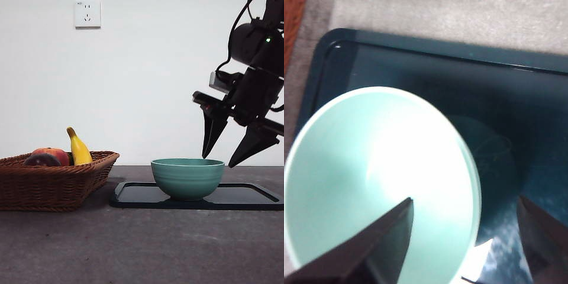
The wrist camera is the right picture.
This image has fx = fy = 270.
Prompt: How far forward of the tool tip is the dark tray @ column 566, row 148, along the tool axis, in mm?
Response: 45

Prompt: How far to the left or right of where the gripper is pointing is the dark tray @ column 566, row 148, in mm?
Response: right by 61

